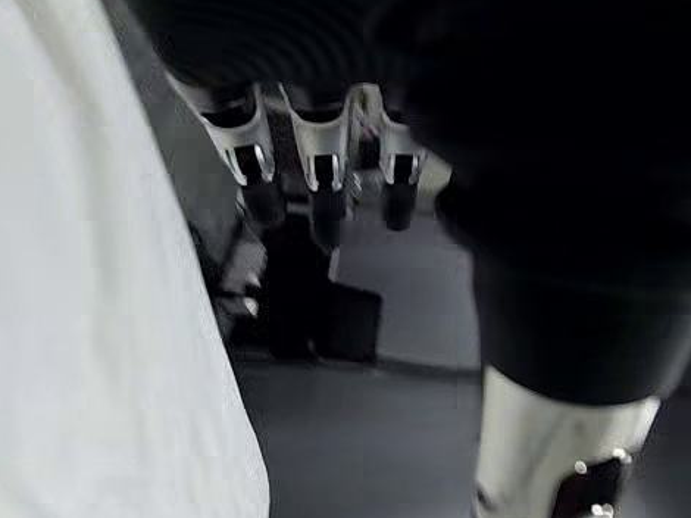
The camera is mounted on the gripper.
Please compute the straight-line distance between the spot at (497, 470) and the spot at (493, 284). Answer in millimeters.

35 millimeters.

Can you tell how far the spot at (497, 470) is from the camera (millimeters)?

73 millimeters.

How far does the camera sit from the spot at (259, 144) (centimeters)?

15.9 centimeters.

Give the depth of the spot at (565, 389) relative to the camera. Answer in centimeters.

6.1 centimeters.

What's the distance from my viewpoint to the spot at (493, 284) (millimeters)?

62 millimeters.

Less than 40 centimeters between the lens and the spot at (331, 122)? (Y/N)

Y.

